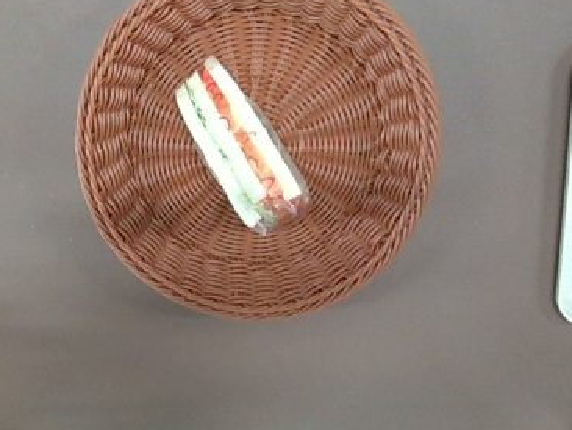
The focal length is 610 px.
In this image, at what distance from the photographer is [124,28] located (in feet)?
1.520

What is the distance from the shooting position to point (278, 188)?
0.433 meters

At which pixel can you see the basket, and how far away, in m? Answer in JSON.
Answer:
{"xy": [361, 219], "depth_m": 0.549}

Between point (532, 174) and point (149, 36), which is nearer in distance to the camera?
point (149, 36)

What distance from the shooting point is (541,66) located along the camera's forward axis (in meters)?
0.550

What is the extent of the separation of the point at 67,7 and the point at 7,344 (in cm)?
32.8

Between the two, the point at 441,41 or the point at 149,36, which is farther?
the point at 441,41

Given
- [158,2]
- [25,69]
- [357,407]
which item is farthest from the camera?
[357,407]

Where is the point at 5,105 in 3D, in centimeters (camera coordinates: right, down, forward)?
(-25.0, -9.8, 52.6)

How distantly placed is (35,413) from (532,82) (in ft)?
1.880

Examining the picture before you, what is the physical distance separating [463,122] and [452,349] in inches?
8.67

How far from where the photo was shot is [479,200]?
22.63 inches

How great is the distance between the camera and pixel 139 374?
0.596 meters

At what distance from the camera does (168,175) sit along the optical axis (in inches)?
21.11

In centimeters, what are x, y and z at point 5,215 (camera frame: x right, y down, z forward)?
(-26.4, 0.0, 54.9)

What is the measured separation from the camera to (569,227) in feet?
1.909

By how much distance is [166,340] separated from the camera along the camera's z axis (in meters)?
0.589

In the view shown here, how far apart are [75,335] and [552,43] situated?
0.508 meters

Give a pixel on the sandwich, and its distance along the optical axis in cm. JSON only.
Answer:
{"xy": [239, 146], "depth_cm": 45.4}
